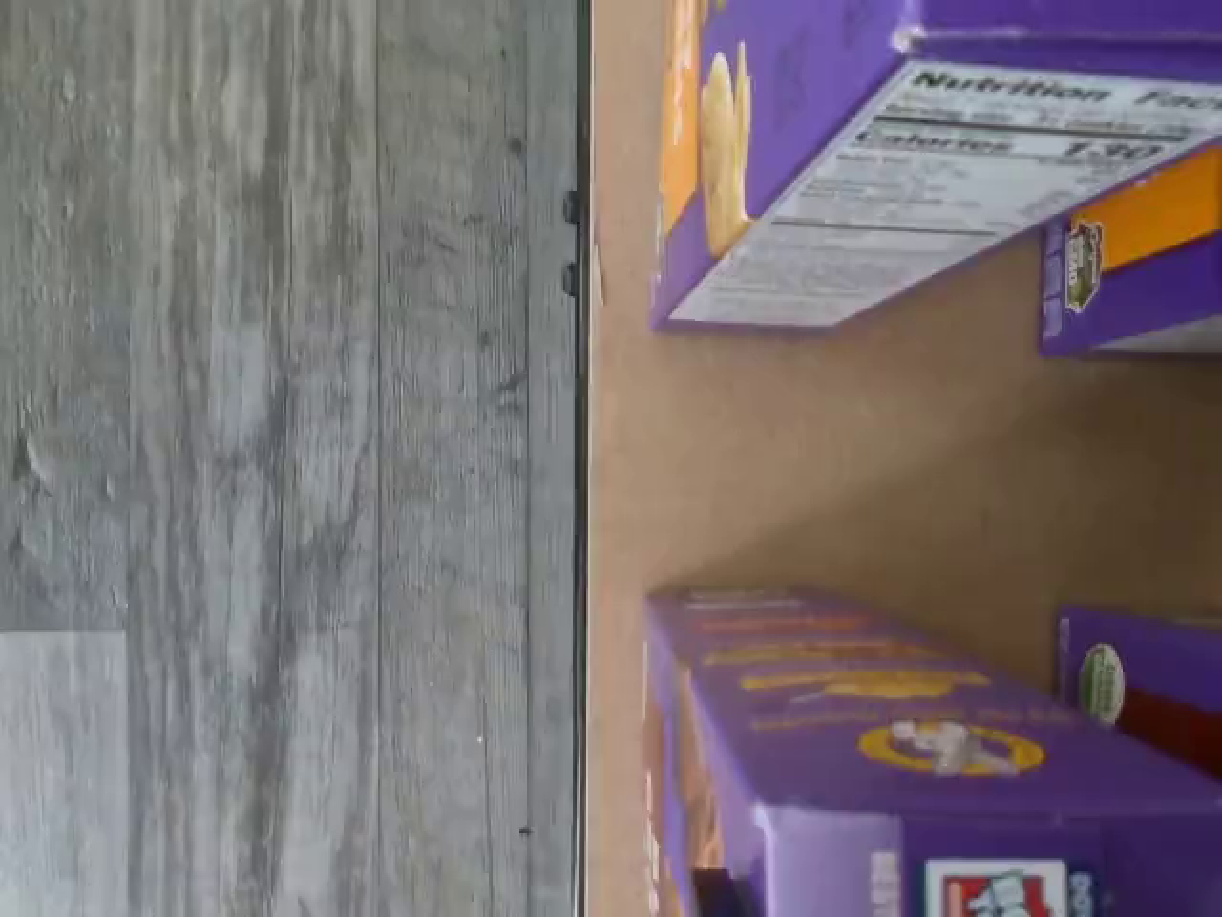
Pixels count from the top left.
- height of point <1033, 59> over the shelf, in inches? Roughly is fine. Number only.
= 8
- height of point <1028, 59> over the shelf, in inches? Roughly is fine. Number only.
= 8
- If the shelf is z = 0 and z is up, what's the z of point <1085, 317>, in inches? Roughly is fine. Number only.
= 1
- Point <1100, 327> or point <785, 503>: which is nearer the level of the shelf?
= point <785, 503>
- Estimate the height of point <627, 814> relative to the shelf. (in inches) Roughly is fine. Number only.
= 0
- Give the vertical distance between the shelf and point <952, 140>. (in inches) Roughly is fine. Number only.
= 7
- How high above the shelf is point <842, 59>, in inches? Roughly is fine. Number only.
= 7
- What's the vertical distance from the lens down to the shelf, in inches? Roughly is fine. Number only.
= 12
